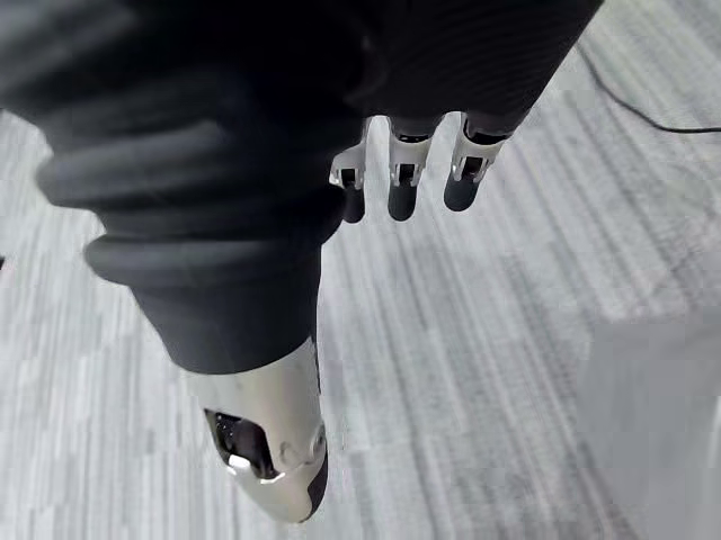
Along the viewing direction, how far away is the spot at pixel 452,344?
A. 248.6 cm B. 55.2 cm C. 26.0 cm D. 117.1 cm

B

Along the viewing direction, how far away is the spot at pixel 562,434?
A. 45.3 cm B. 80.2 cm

A

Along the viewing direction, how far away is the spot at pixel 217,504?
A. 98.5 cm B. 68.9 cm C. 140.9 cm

B

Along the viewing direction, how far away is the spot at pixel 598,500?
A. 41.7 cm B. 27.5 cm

A

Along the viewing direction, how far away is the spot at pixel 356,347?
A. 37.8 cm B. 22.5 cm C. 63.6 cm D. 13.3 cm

C

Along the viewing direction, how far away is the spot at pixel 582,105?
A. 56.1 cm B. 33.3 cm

A

